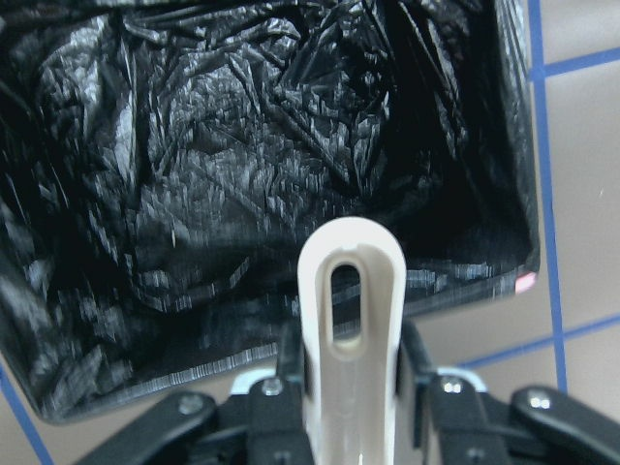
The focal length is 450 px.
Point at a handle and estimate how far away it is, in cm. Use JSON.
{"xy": [350, 407], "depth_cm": 16.2}
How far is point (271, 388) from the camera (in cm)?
10.7
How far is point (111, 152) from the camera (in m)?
0.318
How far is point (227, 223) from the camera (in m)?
0.345
